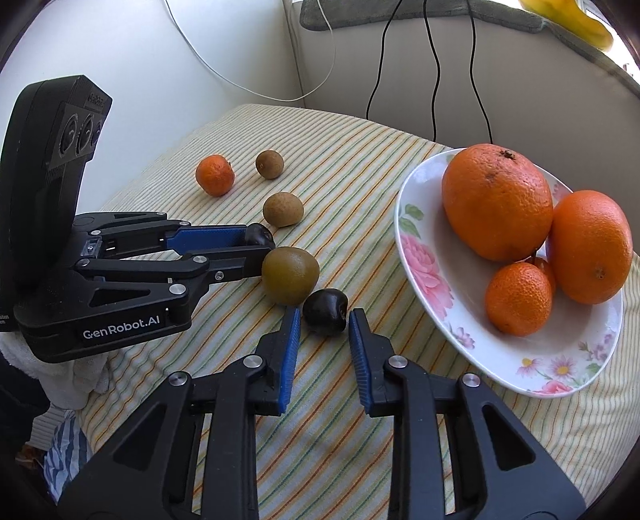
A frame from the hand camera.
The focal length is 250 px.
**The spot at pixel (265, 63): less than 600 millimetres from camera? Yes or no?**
yes

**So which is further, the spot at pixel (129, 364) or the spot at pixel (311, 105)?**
the spot at pixel (311, 105)

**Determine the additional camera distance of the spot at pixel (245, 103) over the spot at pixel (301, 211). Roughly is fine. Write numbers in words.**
two hundred twenty-five millimetres

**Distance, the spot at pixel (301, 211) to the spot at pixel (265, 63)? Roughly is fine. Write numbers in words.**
four hundred thirteen millimetres

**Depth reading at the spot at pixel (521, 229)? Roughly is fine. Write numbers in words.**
ninety millimetres

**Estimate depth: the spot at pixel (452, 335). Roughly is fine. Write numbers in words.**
eighty-two millimetres

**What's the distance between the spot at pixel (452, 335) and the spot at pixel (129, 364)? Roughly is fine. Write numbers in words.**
one hundred ninety-two millimetres

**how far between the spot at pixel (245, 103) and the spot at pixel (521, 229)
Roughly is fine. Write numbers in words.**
four hundred seventy-six millimetres

